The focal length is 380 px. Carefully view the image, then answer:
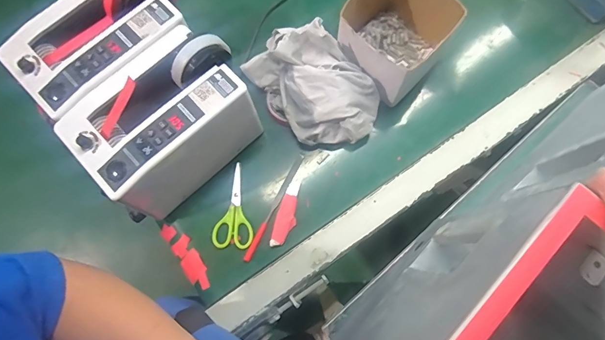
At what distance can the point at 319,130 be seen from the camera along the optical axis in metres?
0.562

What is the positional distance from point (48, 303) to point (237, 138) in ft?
1.013

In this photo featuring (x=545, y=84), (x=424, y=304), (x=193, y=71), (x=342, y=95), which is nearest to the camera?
(x=424, y=304)

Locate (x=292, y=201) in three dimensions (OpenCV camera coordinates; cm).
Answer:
(-1.5, 4.8, 57.2)

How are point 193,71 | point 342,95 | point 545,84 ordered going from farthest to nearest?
point 545,84 > point 342,95 > point 193,71

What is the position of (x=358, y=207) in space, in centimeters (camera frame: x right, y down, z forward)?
(8.5, 5.7, 56.6)

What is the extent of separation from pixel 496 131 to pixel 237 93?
0.403 meters

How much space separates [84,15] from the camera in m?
0.496

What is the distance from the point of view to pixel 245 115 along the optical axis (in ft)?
1.712

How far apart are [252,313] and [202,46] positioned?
36.5 cm

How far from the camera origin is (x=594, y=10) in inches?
23.77

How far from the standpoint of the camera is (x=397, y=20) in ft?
2.059

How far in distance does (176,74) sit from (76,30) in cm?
15.7

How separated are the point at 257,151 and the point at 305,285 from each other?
0.714 feet

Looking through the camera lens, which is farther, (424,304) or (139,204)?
(139,204)

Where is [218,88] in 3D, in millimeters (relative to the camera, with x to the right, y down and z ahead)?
(-104, -101, 473)

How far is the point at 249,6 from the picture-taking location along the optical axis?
660 millimetres

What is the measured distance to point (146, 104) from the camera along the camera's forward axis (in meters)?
0.490

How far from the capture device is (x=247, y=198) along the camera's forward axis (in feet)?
1.910

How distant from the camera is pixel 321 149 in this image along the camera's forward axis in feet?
1.938

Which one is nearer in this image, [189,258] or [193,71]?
[193,71]

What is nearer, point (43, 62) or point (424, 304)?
point (424, 304)
